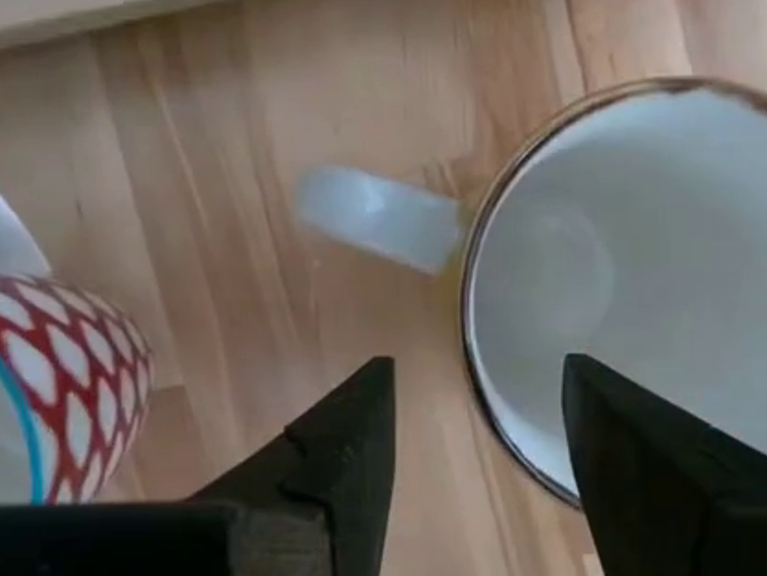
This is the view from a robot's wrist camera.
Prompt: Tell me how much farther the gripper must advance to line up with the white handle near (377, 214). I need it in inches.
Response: ~5 inches

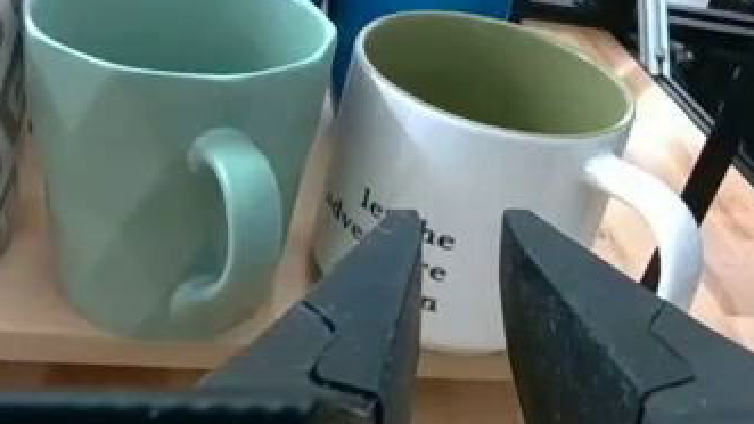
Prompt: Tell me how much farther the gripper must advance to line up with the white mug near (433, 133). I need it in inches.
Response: ~4 inches

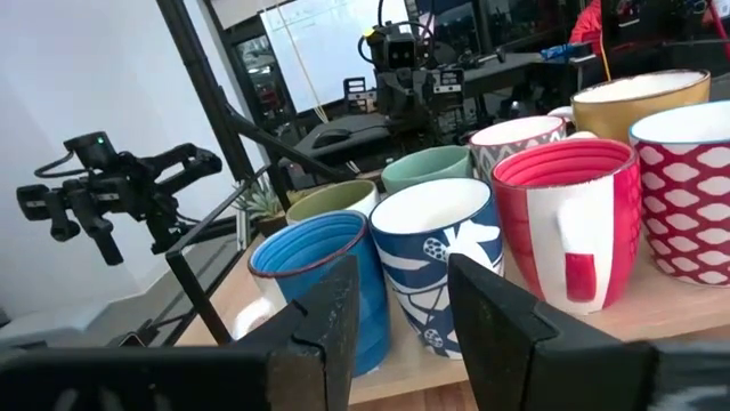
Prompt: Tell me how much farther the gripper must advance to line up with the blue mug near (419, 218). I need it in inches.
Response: ~6 inches

